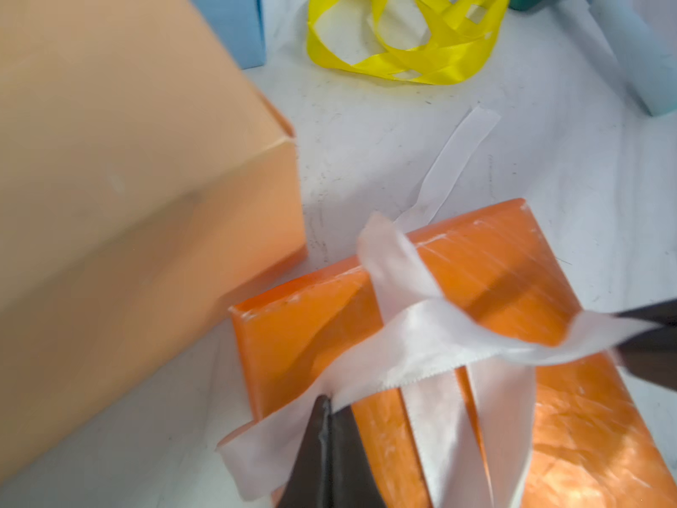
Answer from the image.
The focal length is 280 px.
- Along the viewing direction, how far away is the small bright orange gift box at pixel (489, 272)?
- Approx. 4.4 in.
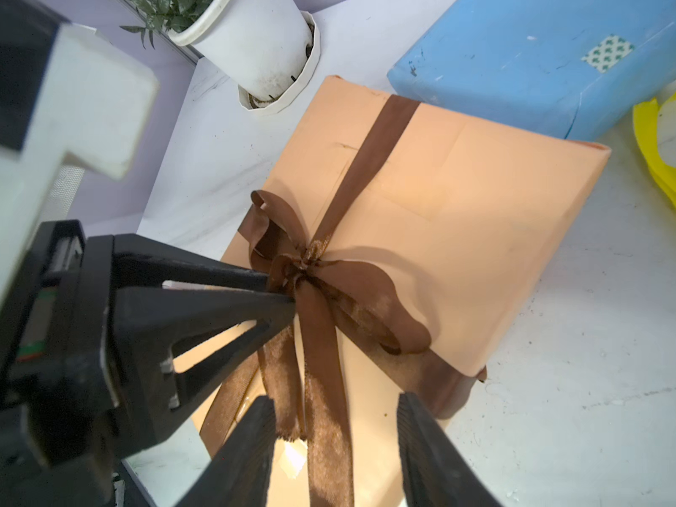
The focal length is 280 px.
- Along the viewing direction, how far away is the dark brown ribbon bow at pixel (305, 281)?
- Approx. 6.0 in.
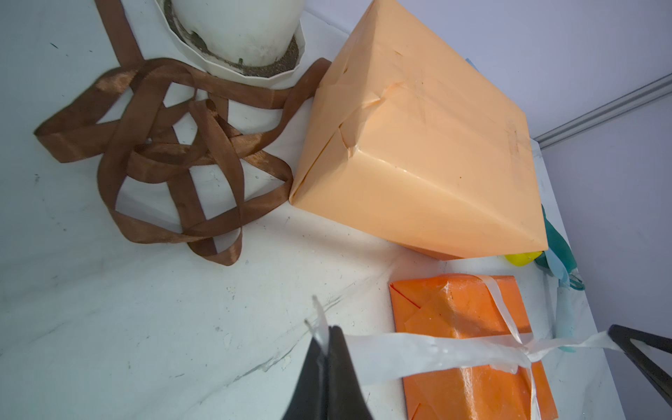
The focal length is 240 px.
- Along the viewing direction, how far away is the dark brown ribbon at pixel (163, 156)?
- Approx. 8.0 in.
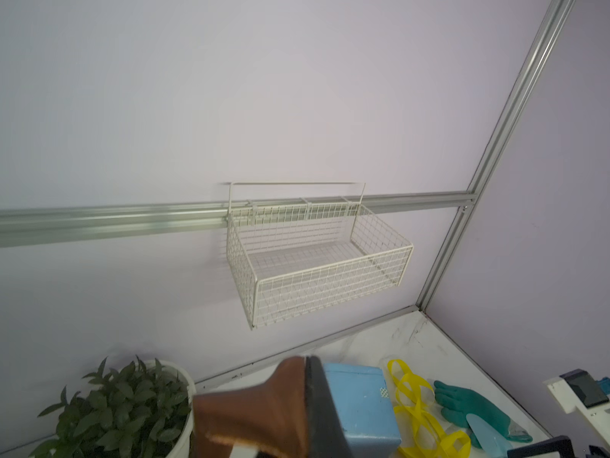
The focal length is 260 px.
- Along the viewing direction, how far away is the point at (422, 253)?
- Approx. 31.0 in.
